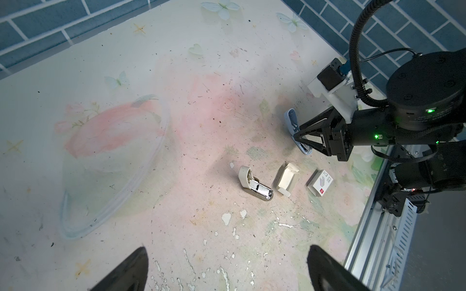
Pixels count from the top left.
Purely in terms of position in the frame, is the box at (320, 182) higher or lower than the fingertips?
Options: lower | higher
higher
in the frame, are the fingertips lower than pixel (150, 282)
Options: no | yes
no
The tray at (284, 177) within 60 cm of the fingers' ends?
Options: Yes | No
Yes
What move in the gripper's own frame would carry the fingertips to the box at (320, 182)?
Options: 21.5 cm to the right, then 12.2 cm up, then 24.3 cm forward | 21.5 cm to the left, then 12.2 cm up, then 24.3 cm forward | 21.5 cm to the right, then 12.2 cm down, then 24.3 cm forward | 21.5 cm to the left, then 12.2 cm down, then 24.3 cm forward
21.5 cm to the right, then 12.2 cm down, then 24.3 cm forward
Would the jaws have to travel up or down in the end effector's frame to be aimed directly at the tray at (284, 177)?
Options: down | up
down
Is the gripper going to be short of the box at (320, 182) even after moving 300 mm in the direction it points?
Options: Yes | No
No
